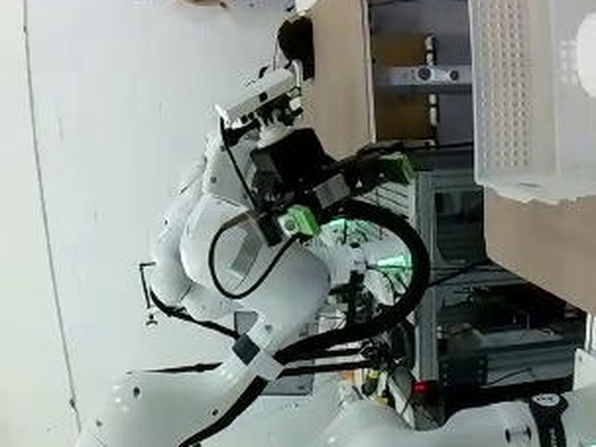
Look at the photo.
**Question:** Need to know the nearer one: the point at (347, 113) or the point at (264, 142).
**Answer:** The point at (264, 142).

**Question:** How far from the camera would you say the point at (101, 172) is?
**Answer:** Roughly 428 cm.

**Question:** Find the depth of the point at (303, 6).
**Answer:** Roughly 246 cm.

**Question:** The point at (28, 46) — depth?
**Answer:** Roughly 409 cm.

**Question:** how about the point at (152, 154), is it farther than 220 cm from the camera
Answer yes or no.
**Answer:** Yes.

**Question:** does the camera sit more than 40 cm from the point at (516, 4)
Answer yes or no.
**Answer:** Yes.

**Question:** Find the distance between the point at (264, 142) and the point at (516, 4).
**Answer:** Roughly 37 cm.

